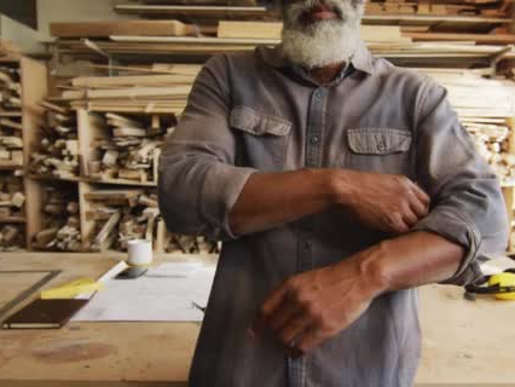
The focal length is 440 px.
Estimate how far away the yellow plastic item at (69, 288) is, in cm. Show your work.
Opposite edges: (40, 291), (97, 291)
Actual span ≈ 20.3 cm
Apparent span = 97 - 40 = 57 px
Depth = focal length × actual span / apparent span = 440 × 20.3 / 57 = 156.7 cm
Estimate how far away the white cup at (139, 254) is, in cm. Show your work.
Opposite edges: (139, 239), (139, 266)
Actual span ≈ 11.8 cm
Apparent span = 266 - 239 = 27 px
Depth = focal length × actual span / apparent span = 440 × 11.8 / 27 = 192.3 cm
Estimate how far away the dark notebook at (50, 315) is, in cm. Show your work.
Opposite edges: (1, 326), (88, 300)
Actual span ≈ 28.7 cm
Apparent span = √((88 - 1)² + (326 - 300)²) = 91 px
Depth = focal length × actual span / apparent span = 440 × 28.7 / 91 = 138.8 cm
